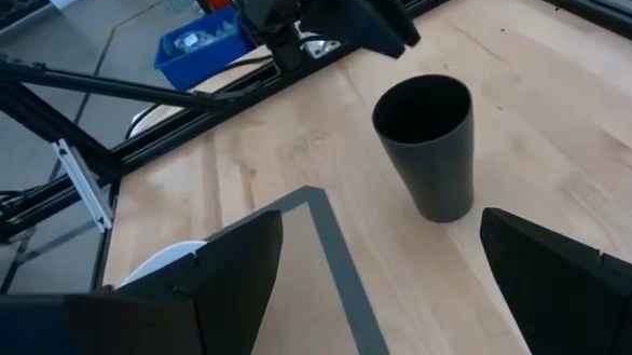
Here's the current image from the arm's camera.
The arm's lateral step to align the jaws with the black cup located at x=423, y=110 is 5.7 cm right.
Depth-wise, along the approach, the black cup lies in front of the fingers by 20.8 cm.
